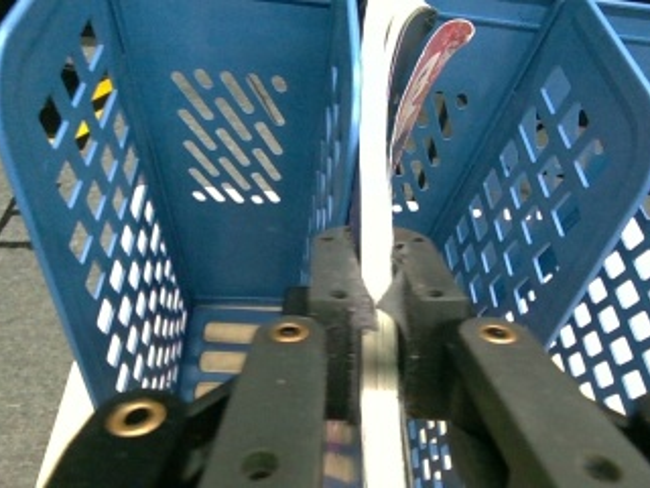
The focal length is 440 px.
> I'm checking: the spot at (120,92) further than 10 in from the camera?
no
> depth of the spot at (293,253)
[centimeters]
30.5 cm
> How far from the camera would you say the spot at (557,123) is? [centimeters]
16.0 cm
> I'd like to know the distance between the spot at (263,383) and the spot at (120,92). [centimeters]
15.5 cm
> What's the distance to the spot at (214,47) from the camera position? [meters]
0.177 m
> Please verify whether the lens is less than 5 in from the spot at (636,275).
no
